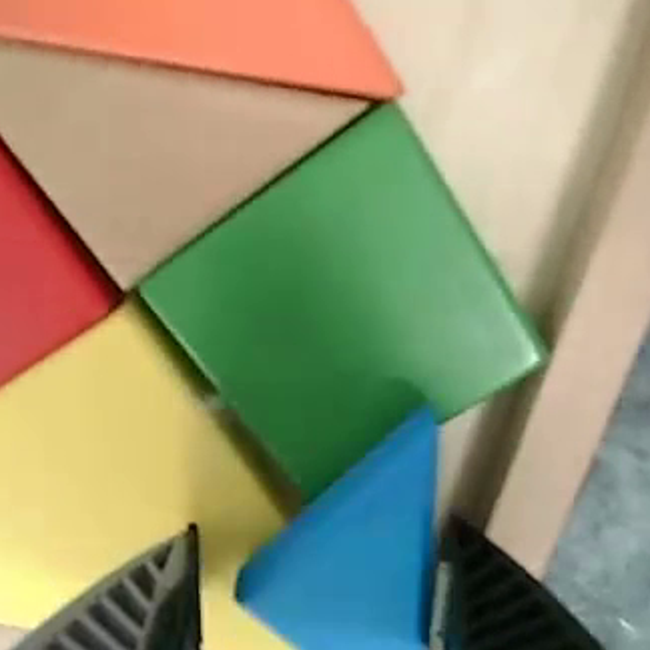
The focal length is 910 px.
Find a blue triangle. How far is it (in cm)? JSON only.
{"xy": [352, 564], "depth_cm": 10.3}
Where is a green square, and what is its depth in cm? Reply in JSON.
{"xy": [330, 293], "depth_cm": 9.7}
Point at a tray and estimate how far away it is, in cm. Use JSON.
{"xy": [622, 301], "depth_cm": 9.9}
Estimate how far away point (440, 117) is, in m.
0.09
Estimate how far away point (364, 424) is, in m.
0.10
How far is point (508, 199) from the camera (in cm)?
9.7
